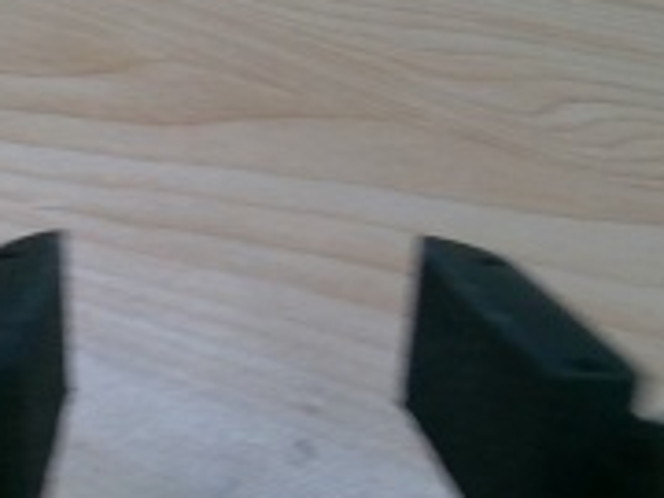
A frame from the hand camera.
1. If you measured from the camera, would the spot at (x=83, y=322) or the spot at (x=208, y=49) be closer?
spot at (x=83, y=322)
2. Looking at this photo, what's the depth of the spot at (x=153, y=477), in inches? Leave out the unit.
5.2
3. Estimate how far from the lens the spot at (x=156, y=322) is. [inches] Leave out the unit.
6.0
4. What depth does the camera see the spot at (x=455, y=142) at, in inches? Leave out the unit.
7.6
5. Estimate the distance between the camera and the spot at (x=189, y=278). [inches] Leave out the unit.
6.3
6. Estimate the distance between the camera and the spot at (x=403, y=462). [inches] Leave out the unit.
5.6
